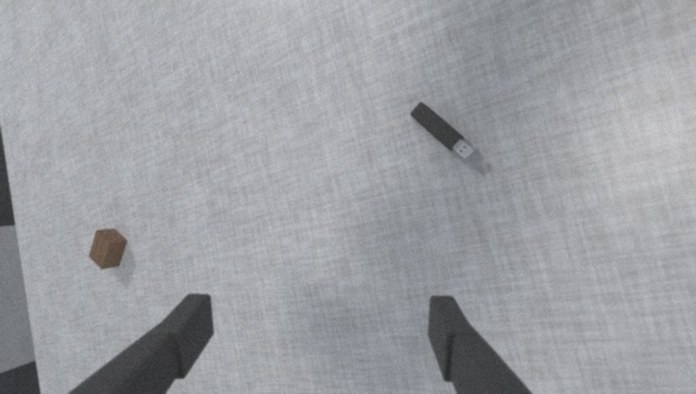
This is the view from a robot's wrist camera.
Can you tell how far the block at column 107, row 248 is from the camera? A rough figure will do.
About 399 millimeters.

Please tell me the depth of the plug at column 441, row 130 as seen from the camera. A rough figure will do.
About 238 millimeters.

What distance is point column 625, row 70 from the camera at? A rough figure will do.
That's 203 millimeters.

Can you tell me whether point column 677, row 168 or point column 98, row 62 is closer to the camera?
Point column 677, row 168 is closest.

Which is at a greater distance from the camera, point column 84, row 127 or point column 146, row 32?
Point column 84, row 127 is the more distant one.

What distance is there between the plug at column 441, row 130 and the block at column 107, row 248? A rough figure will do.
They're about 389 millimeters apart.

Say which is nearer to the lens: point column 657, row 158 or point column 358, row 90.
Should be point column 657, row 158.

